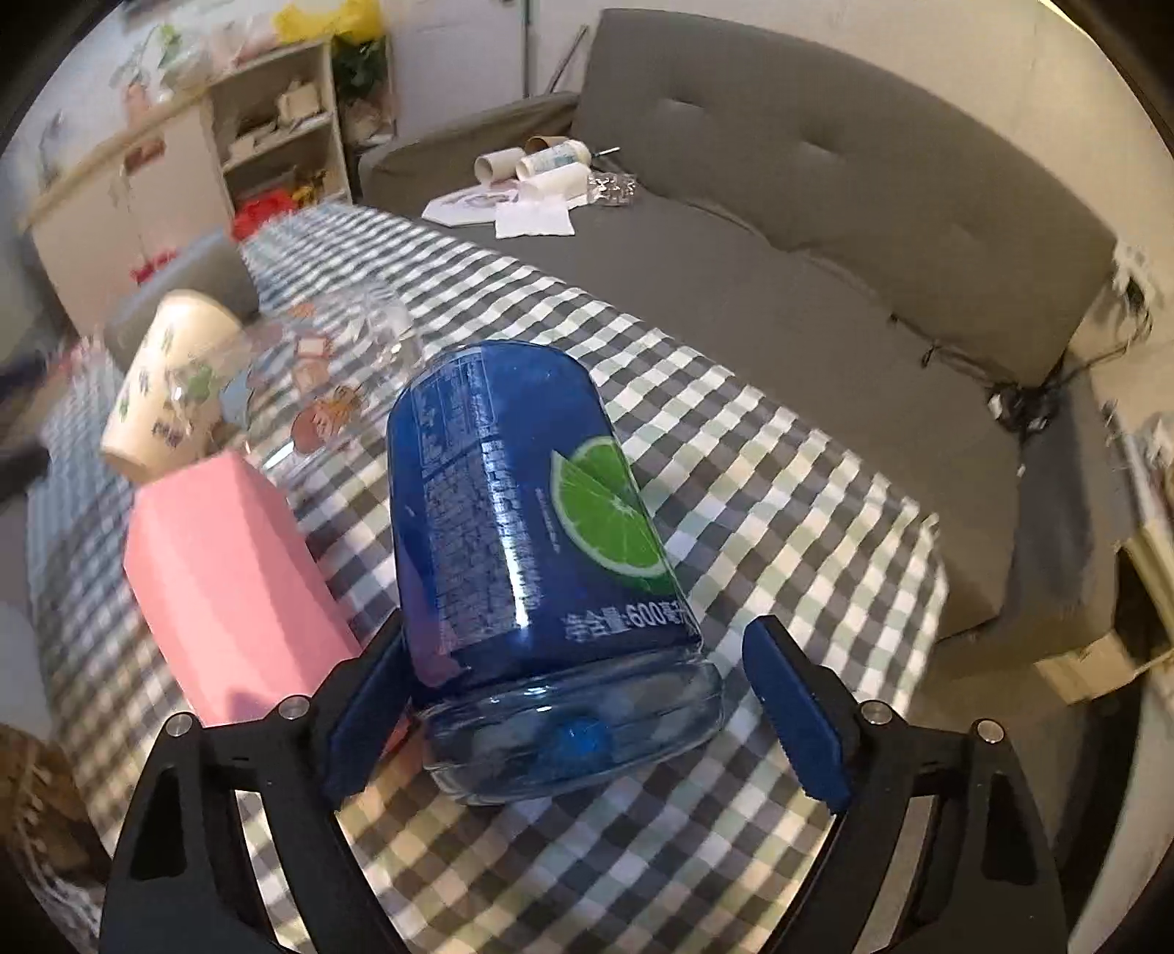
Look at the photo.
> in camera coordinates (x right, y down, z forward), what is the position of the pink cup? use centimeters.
(-8.8, 2.1, 8.4)
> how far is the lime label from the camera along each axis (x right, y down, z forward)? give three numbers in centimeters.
(-1.1, 1.2, 8.2)
